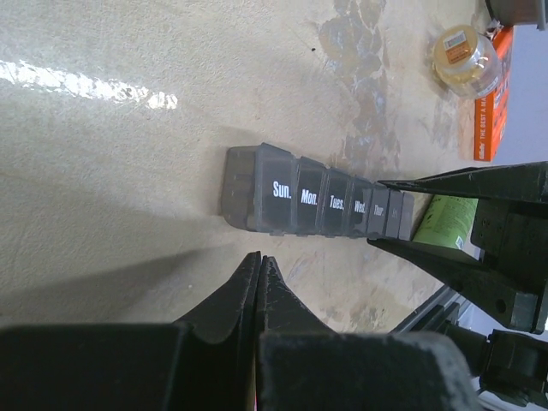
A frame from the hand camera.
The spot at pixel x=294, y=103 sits 189 mm from the camera.
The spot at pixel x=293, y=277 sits 218 mm from the camera.
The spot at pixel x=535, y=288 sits 177 mm from the camera.
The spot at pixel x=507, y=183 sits 189 mm from the camera.
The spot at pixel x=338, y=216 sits 199 mm from the camera.
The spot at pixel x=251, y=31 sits 157 mm from the camera.
